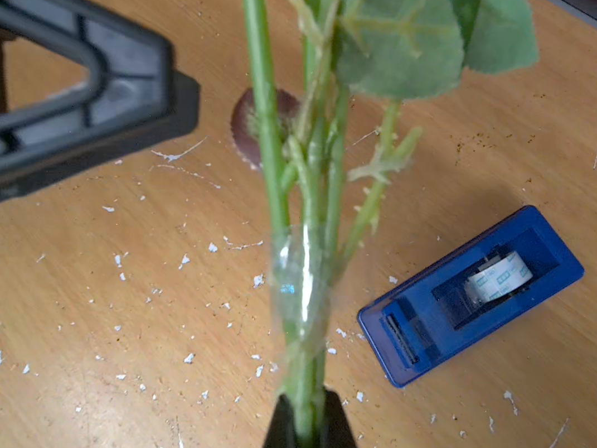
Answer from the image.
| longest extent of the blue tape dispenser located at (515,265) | 0.156 m. |
